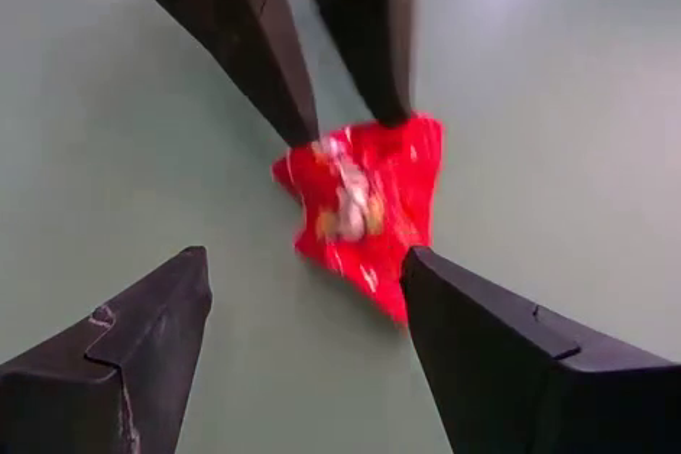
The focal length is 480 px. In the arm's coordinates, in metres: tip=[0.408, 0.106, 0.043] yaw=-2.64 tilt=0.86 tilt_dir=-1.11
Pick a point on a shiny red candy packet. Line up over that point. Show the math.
Shiny red candy packet: at (360, 177)
Where the gripper would land: (296, 325)
Gap right in the picture ≈ 0.017 m
Gap up in the picture ≈ 0.037 m
Picture right, in the arm's axes = (cos(yaw), sin(yaw)) = (cos(-2.64), sin(-2.64)) = (-0.877, -0.481)
Picture up, in the arm's axes = (-sin(yaw), cos(yaw)) = (0.481, -0.877)
Move = gap right · picture right + gap up · picture up = 0.017 · (-0.877, -0.481) + 0.037 · (0.481, -0.877) = (0.003, -0.041) m
Goal = tip + move = (0.408, 0.106) + (0.003, -0.041) = (0.411, 0.065) m
Length of the move = √(0.003² + (-0.041)²) = 0.041 m
Lined up already (within 0.02 m)? 0.041 ≥ 0.02, so no
